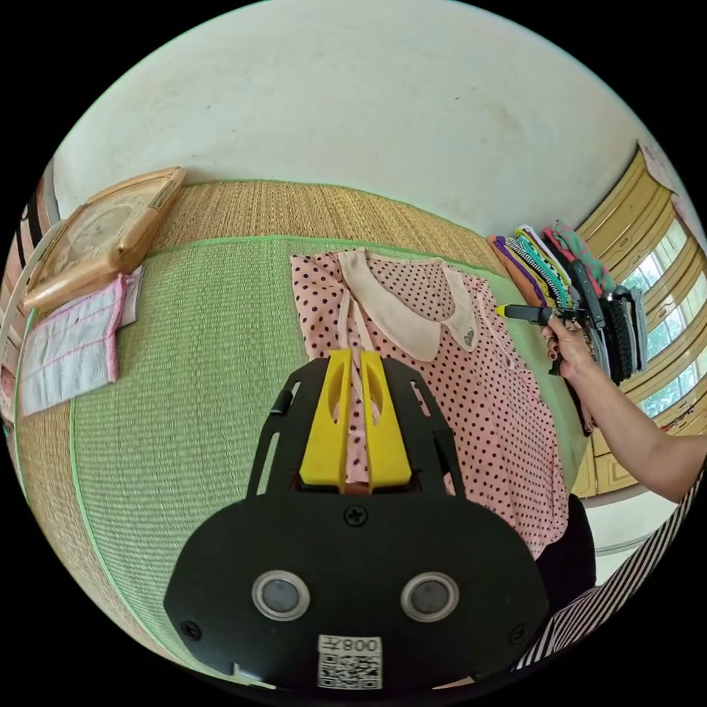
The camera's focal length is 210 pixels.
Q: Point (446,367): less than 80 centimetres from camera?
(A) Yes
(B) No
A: A
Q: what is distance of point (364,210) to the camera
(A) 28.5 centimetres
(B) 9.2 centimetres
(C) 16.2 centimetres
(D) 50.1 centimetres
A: D
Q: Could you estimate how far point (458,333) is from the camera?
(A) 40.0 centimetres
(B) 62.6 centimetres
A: A
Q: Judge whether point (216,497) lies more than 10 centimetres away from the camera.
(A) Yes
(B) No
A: A
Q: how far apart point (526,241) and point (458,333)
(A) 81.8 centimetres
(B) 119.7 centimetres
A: A
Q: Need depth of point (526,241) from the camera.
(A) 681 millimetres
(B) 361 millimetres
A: A
